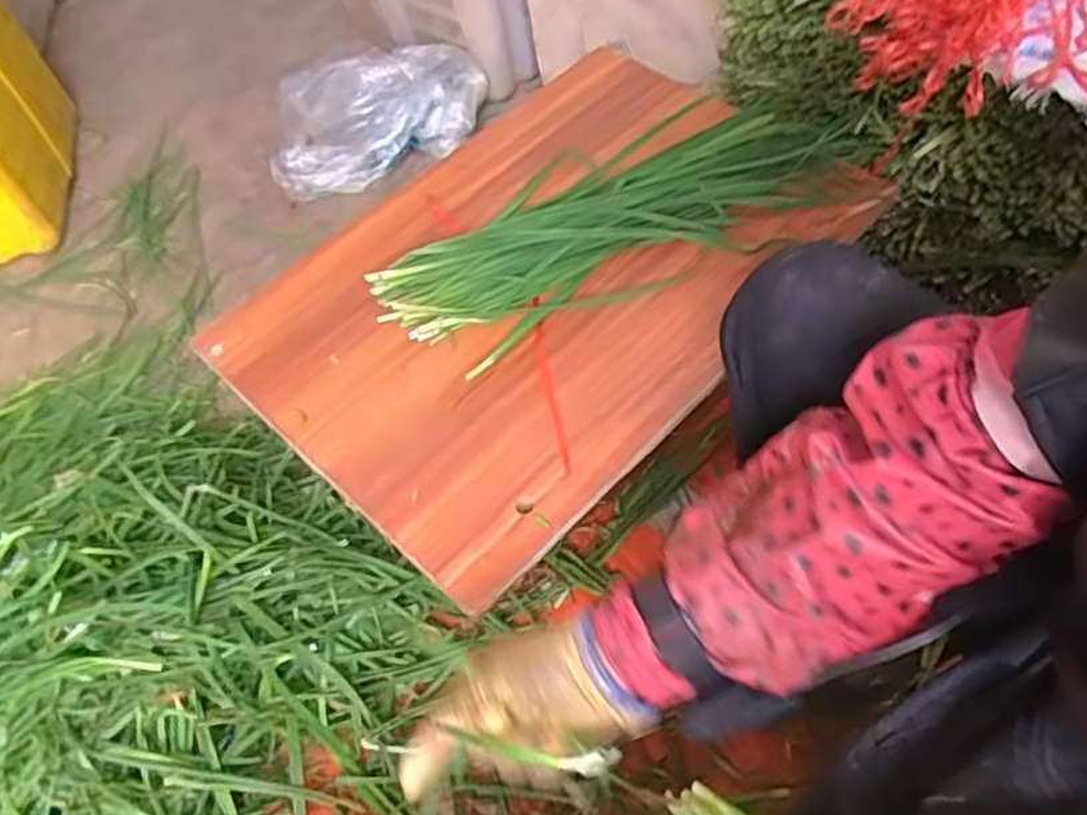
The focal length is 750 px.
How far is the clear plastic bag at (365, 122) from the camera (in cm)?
119.3
